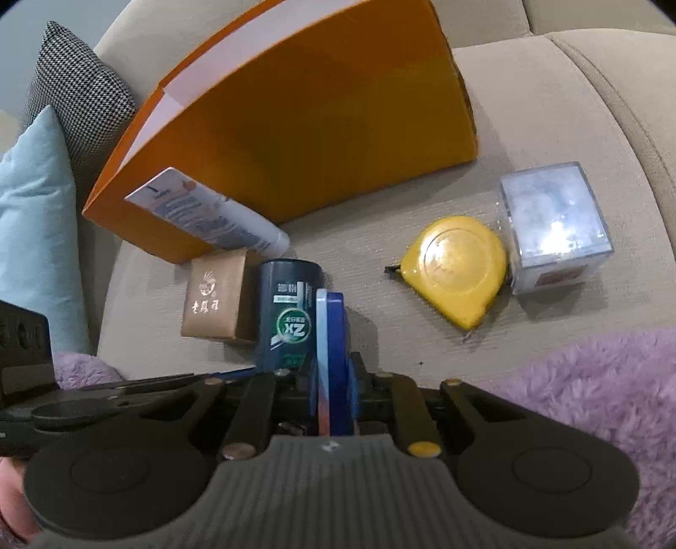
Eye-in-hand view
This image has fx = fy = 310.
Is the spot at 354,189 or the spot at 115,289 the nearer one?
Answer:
the spot at 354,189
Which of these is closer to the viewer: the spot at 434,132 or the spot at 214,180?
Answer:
the spot at 434,132
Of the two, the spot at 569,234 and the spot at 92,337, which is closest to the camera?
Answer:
the spot at 569,234
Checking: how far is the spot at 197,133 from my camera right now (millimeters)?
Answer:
159 mm
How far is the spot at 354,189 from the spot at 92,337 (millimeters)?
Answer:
502 mm
